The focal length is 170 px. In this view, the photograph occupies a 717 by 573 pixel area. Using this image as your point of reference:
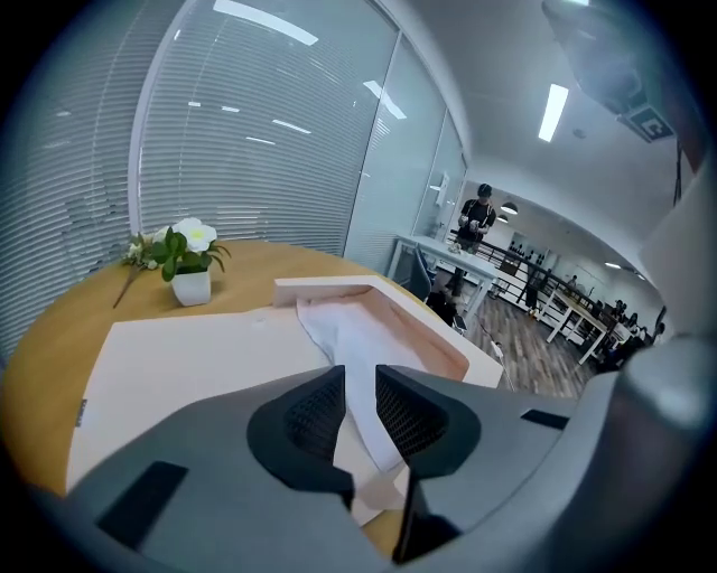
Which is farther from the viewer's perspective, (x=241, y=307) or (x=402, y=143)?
(x=402, y=143)

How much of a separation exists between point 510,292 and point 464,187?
2.598 m

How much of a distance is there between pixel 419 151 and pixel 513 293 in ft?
11.696

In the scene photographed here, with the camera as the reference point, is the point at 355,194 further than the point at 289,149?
Yes

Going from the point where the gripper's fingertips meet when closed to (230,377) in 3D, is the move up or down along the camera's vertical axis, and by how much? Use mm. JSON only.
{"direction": "down", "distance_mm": 59}

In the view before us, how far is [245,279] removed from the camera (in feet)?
1.234

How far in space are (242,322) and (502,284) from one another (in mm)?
4533

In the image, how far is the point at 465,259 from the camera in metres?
1.476

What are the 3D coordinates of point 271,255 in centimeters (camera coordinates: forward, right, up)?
(54.3, -29.4, 11.0)

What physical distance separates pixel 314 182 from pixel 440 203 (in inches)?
94.39

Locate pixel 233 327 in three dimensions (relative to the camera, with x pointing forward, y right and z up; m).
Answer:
(0.237, -0.200, -0.065)

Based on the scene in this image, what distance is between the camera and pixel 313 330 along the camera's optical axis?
10.80 inches

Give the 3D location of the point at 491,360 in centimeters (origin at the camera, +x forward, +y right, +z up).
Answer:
(20.9, 20.7, -11.3)

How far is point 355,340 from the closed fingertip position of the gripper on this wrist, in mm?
170

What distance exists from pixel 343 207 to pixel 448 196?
101.82 inches

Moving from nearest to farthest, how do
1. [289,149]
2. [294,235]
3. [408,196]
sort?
[289,149] → [294,235] → [408,196]

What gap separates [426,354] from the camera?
265 millimetres

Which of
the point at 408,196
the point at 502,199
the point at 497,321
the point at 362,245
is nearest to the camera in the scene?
the point at 362,245

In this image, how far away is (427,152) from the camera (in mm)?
1469

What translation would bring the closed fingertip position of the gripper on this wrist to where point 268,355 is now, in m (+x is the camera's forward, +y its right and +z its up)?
(0.104, -0.133, -0.042)

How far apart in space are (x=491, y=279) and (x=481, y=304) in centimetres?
167.8

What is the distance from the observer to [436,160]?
169.9cm

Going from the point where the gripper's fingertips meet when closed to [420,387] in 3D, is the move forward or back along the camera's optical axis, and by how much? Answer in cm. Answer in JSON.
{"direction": "back", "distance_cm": 3.8}

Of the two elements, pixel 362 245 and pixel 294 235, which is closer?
pixel 294 235

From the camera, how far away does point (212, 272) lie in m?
0.361

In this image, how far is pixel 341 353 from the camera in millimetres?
247

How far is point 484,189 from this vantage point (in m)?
1.847
